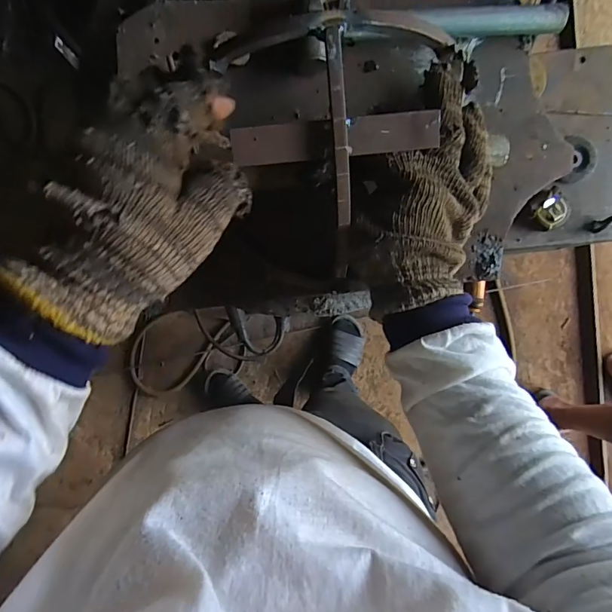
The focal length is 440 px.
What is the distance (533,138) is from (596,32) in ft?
4.142

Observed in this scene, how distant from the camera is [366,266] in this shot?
1.090 ft

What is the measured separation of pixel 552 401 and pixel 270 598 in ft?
4.065

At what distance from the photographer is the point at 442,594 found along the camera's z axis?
202 millimetres

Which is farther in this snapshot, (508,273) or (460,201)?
(508,273)

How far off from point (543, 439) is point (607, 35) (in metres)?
1.551

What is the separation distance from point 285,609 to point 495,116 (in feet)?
1.437

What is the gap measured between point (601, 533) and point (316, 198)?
295mm

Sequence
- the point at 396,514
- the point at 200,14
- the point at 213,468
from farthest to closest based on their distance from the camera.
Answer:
the point at 200,14 > the point at 396,514 > the point at 213,468

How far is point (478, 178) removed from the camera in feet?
1.109

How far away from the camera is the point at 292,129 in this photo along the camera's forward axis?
0.309 metres

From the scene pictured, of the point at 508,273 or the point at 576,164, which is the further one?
the point at 508,273

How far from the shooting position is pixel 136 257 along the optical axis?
0.776ft

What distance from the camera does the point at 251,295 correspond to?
1.355ft

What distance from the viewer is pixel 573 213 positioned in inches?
28.57

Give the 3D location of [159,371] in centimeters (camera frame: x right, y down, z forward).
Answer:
(-42.1, 18.9, 125.1)

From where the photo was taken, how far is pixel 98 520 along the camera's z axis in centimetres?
24.9

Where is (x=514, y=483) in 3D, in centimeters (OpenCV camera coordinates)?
(12.9, 11.0, 27.0)

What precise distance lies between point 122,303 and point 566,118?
32.03 inches

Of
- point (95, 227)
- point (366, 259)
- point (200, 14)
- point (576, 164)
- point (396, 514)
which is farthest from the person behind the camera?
point (576, 164)

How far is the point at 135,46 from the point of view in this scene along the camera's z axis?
40.1 cm

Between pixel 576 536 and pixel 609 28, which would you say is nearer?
pixel 576 536

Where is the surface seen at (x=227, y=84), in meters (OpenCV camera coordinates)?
(-0.074, -0.210, 0.413)
